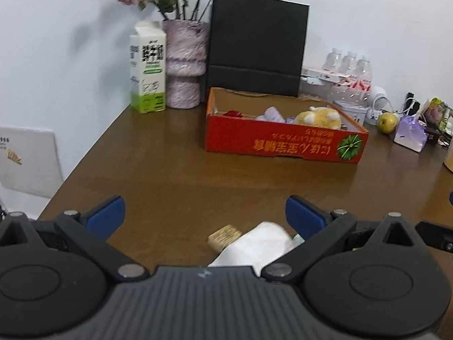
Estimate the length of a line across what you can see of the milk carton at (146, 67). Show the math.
Real size ≈ 9.0 cm
Edges: (130, 67), (165, 67)
Size in pixels = 165 - 130 = 35 px
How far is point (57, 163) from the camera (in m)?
0.887
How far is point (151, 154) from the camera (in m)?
0.441
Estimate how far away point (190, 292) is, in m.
0.051
